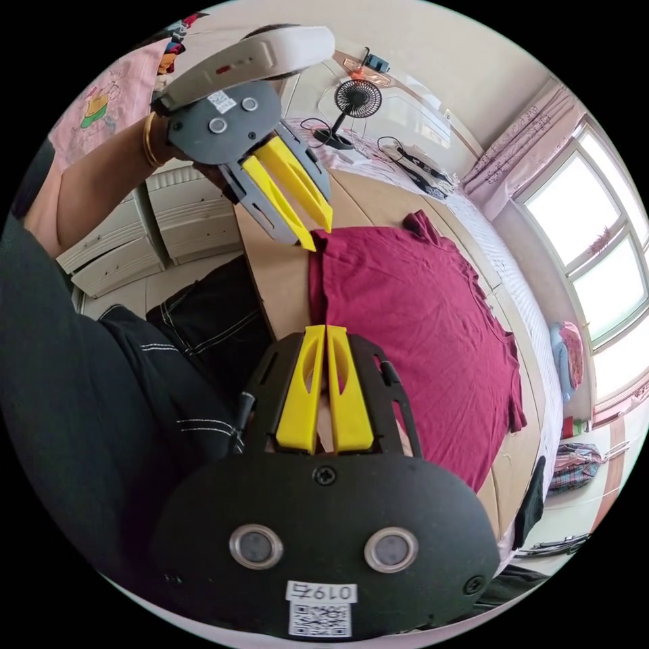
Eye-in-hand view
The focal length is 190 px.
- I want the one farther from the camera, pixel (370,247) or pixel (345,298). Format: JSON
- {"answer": "pixel (370,247)"}
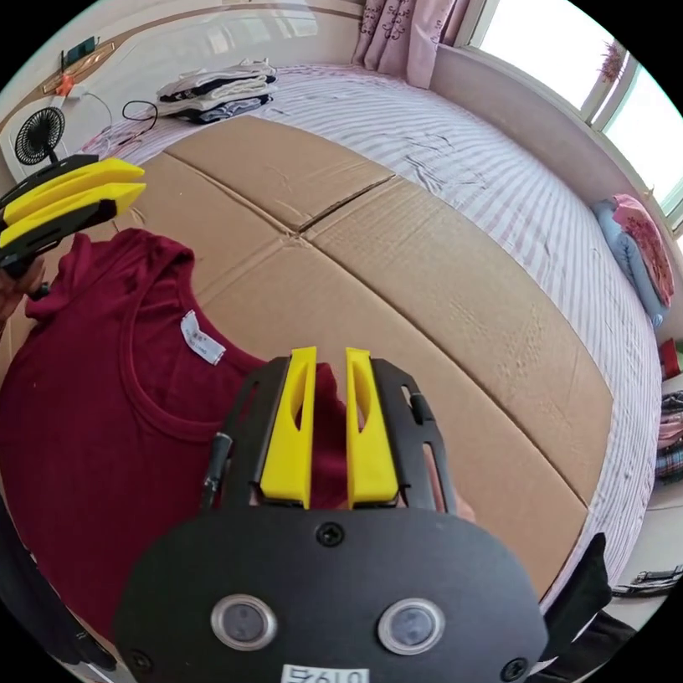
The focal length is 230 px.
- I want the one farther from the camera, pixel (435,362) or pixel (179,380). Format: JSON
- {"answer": "pixel (435,362)"}
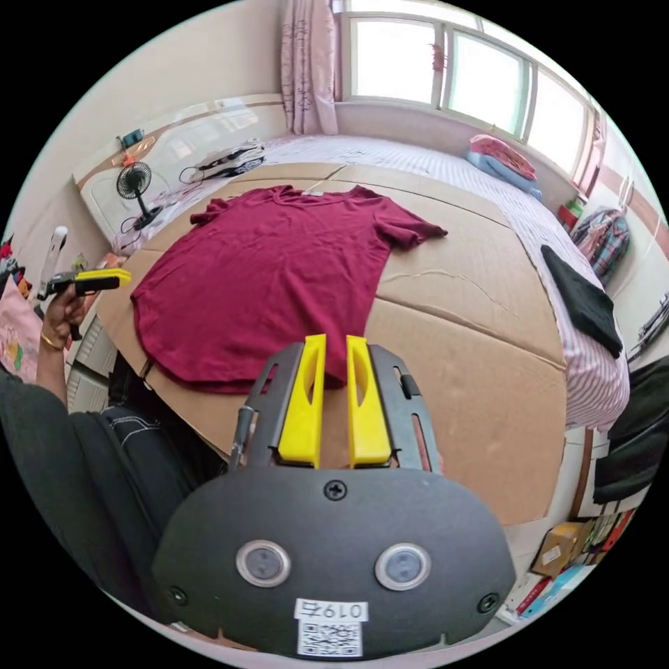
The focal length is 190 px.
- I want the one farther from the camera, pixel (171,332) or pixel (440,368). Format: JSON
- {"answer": "pixel (171,332)"}
